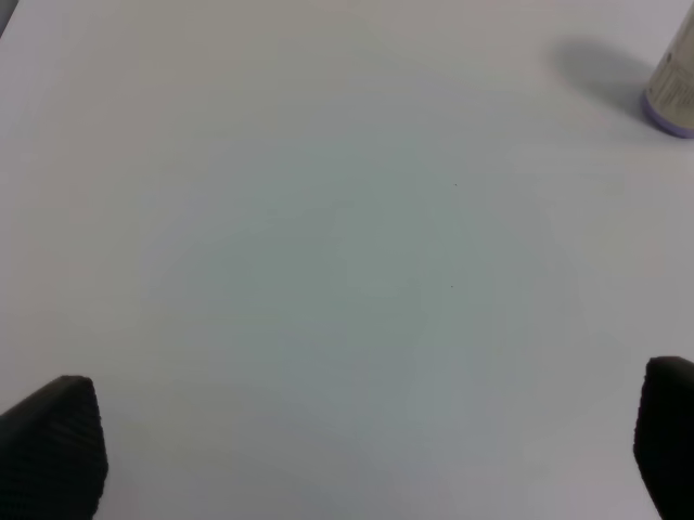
range offset the surface at x=470, y=70 behind the surface at x=270, y=352 ... 145 millimetres
can pixel ... x=675, y=91
lens-to-surface at x=654, y=89 distance ... 499 millimetres
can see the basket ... no
